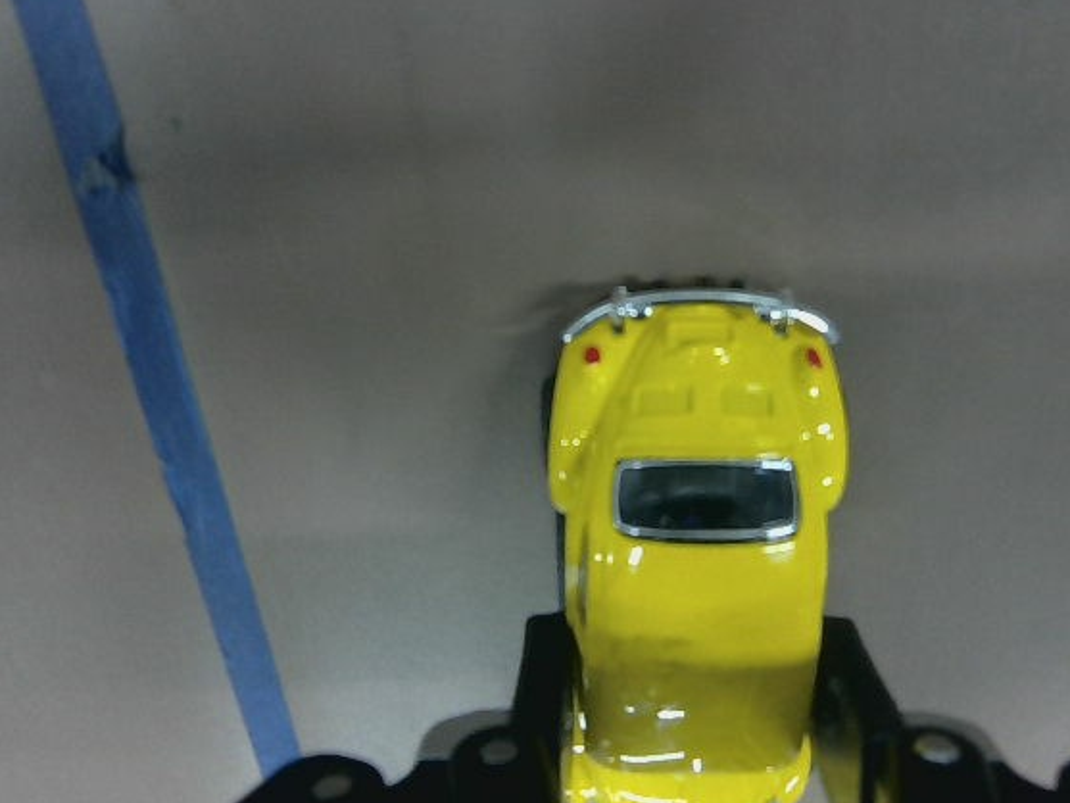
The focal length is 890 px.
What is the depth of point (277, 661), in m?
0.181
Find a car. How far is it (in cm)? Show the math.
Pixel: (696, 438)
Opposite edges: (562, 548), (827, 545)
Apparent span = sqrt((827 - 562)^2 + (548 - 545)^2) = 265 px
Real span: about 4.0 cm
Depth = focal length * real span / apparent span = 890 * 4.0 / 265 = 13.4 cm
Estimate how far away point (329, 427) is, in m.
0.157
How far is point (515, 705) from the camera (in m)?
0.122
